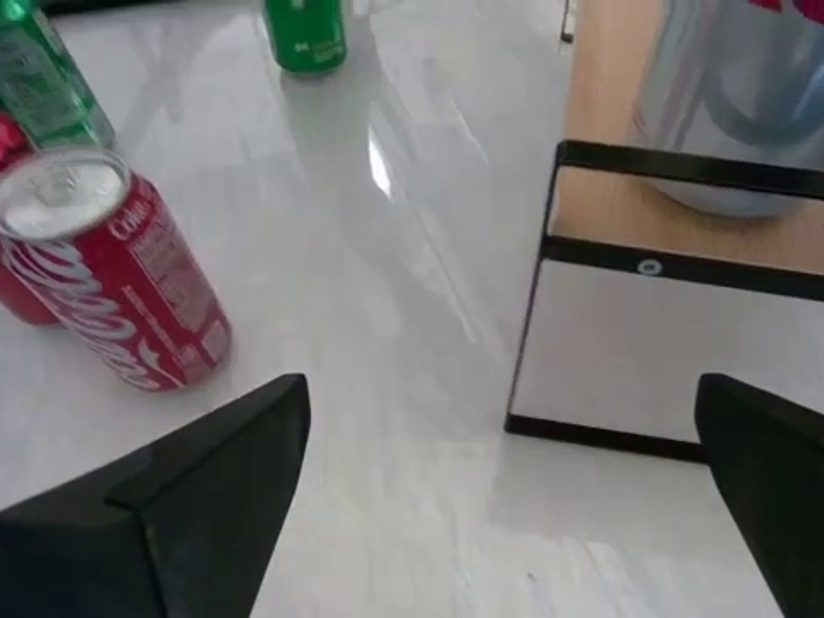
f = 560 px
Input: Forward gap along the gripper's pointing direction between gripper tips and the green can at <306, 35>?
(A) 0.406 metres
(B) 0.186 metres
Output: A
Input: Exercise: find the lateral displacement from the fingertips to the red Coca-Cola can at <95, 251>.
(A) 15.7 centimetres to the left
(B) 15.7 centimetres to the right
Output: A
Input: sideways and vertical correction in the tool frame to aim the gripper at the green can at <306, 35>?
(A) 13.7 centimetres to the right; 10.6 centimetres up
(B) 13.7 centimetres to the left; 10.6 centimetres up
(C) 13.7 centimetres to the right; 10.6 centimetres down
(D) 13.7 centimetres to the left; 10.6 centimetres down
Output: B
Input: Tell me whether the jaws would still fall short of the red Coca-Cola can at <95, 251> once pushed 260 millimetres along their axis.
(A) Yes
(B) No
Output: B
